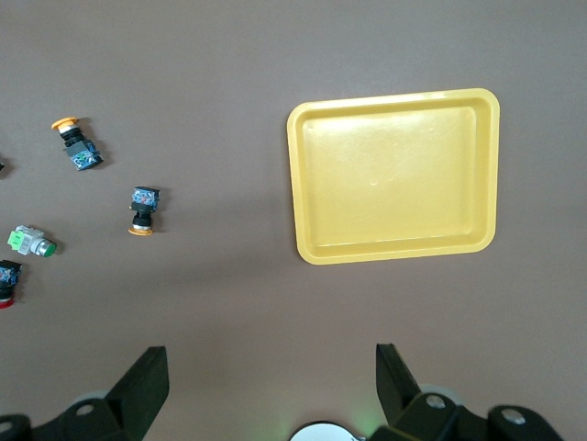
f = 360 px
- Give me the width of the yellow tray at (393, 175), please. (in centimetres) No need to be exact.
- 33 cm
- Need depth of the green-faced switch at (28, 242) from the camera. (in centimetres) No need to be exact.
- 59 cm
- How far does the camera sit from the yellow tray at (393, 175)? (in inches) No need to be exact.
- 23 in
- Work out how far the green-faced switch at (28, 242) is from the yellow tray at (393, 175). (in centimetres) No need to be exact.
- 62 cm
